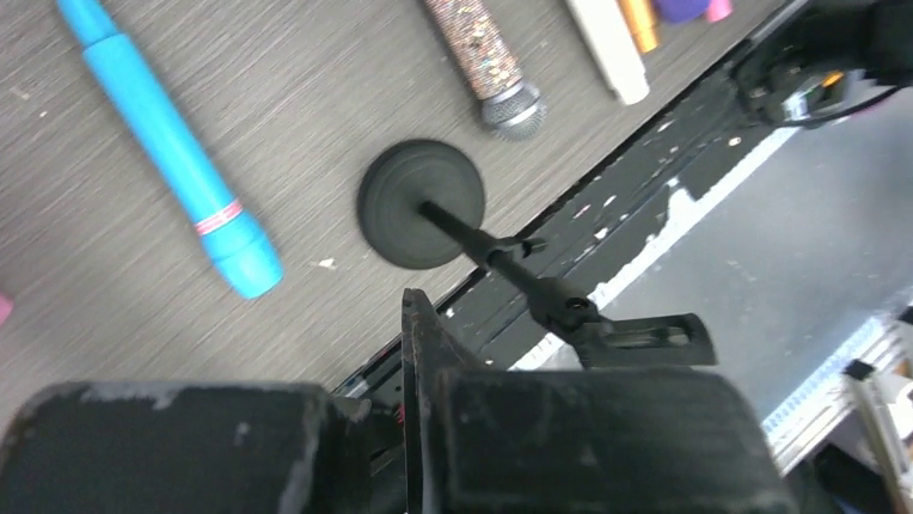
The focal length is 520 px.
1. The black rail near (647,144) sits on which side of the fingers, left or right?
right
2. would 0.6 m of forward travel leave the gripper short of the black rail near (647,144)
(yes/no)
no
